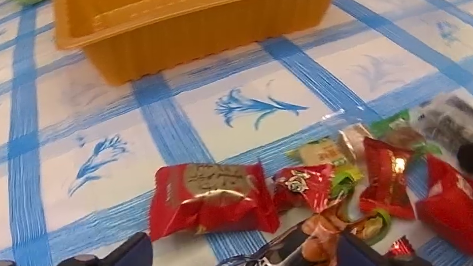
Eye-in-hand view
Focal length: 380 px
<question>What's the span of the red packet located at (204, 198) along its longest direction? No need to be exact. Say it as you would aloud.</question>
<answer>Six centimetres</answer>
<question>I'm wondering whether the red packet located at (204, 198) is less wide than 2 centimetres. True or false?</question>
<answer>False</answer>
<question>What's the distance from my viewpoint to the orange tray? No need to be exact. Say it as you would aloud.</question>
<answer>Twenty-five centimetres</answer>
